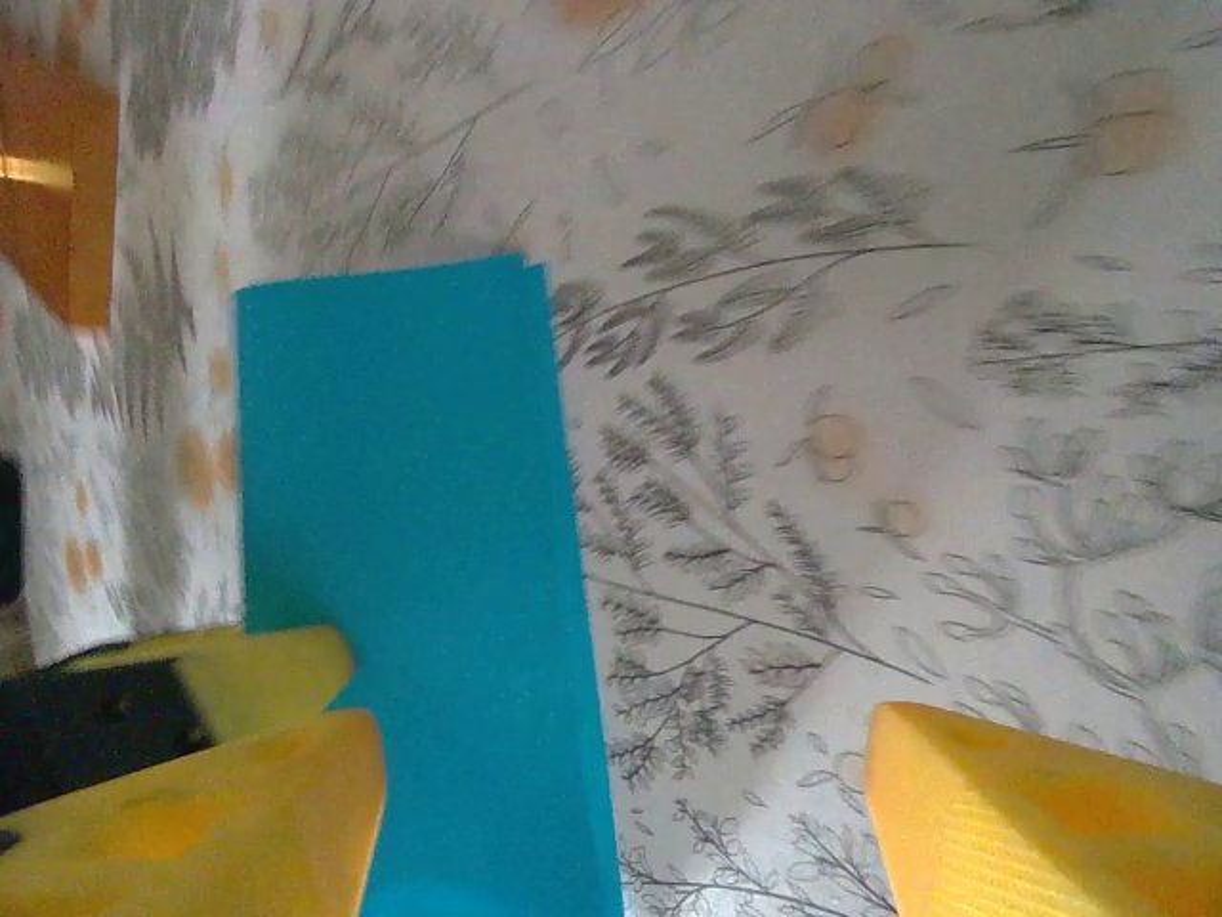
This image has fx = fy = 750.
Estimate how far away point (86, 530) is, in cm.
45.7
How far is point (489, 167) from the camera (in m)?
0.200
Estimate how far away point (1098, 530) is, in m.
0.121
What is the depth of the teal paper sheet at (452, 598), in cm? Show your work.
Real size ≈ 9.4 cm
Edges: (248, 623), (582, 583)
Size in pixels = √((582 − 248)² + (623 − 583)²) = 336 px
Distance = focal length × real size / size in pixels = 750 × 9.4 / 336 = 21.0 cm
